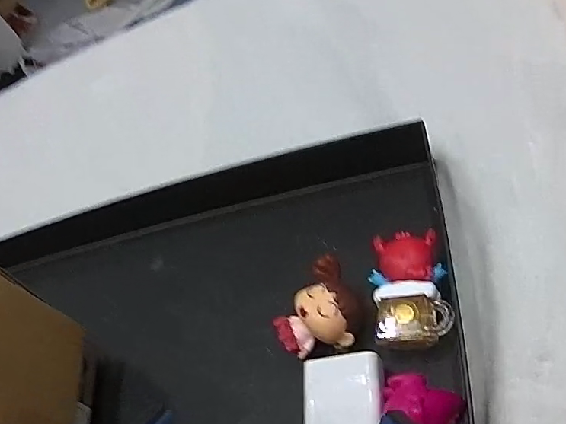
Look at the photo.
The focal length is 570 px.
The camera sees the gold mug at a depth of 257mm.
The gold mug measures 36mm across.
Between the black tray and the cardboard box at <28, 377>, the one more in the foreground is the cardboard box.
